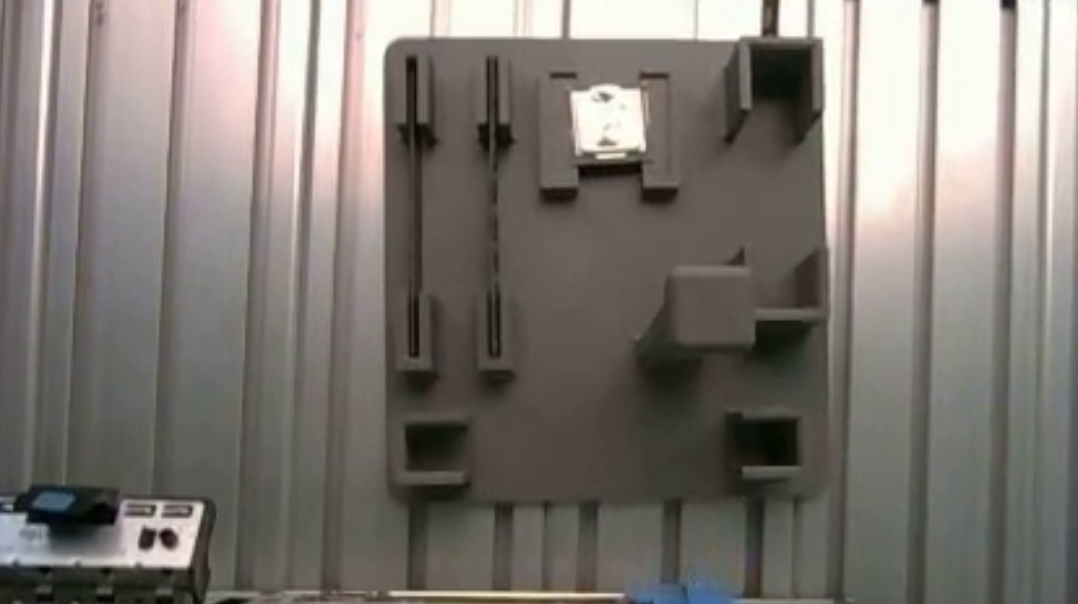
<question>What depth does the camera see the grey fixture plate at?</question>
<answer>Maybe 482 mm.</answer>
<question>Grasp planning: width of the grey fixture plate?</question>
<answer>roughly 201 mm</answer>
